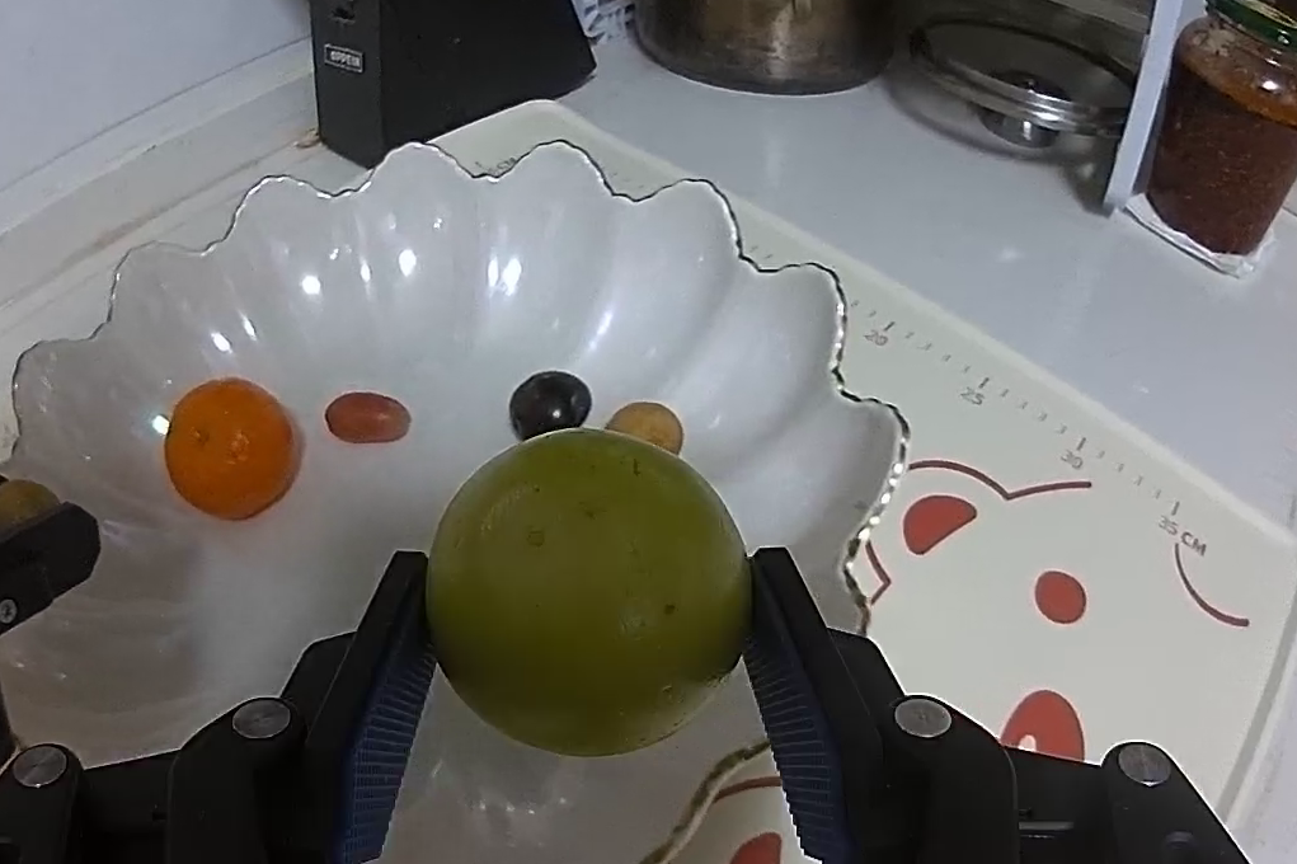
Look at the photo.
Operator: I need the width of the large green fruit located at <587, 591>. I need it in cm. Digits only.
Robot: 4.5
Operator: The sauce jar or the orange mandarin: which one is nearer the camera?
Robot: orange mandarin
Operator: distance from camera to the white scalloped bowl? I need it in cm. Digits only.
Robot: 30.6
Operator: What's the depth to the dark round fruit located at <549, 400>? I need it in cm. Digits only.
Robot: 26.1
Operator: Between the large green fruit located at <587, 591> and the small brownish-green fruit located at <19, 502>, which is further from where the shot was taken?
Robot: small brownish-green fruit
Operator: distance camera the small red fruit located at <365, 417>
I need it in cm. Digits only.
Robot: 27.1
